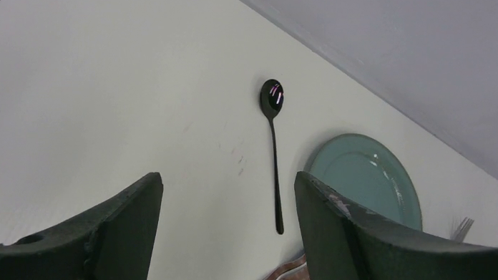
How far forward along the gripper's pointing direction does the slender black handle at <278, 200> sit relative to the gripper's fingertips? (in cm) Just the number. Answer: 11.4
How far forward along the gripper's pointing direction does the teal plate at <356, 166> sit relative to the gripper's fingertips? (in cm) Just the number. Answer: 18.7
How far forward along the gripper's pointing direction does the black spoon at <272, 91> sit relative to the gripper's fingertips? (in cm) Just the number. Answer: 24.4
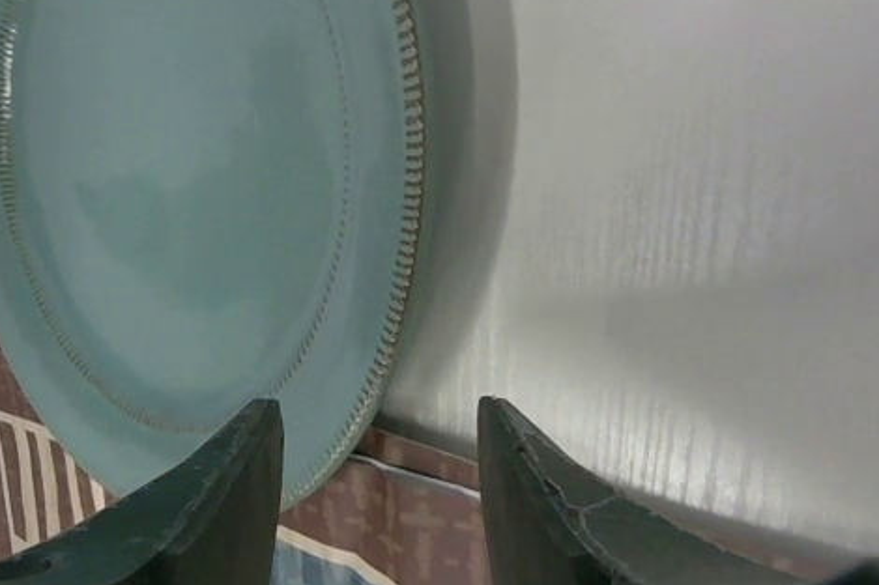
How far forward along the gripper's pointing direction does the plate at <182, 55> sit relative to the gripper's fingertips? (in cm) Just the number. Answer: 11.9
